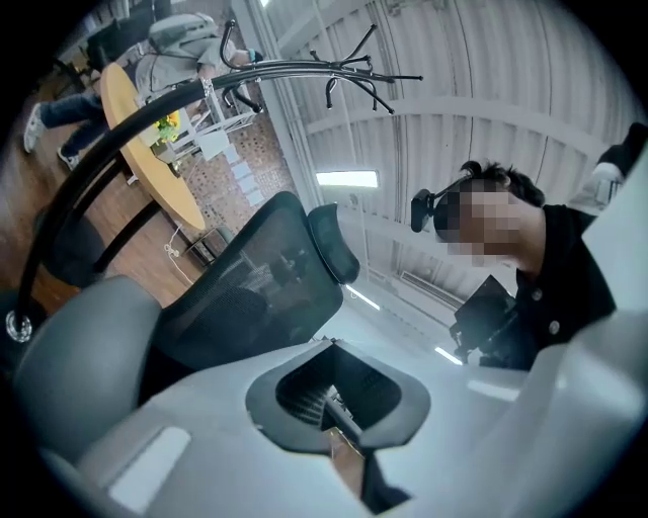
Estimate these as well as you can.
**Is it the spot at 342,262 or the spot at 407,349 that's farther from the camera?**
The spot at 407,349.

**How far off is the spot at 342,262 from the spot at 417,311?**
2.59 meters.

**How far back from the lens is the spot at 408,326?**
3.29 meters.

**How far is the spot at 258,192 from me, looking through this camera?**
2.29 meters.

